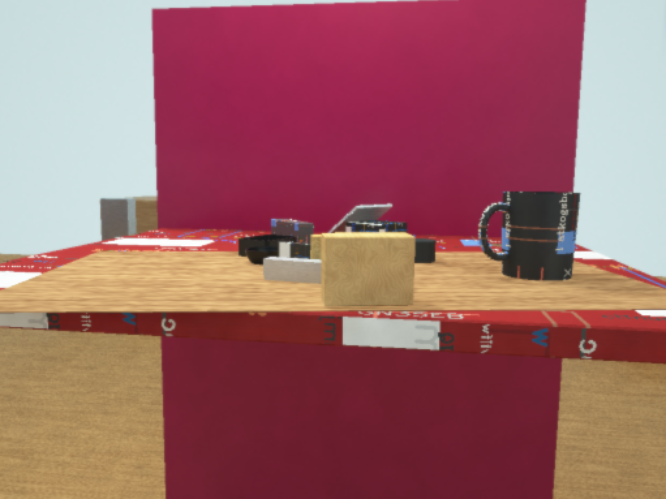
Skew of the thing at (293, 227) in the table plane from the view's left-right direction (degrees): 58
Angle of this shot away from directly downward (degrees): 82
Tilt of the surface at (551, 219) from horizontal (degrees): 88
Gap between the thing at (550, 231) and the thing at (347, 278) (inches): 6
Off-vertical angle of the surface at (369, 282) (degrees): 0
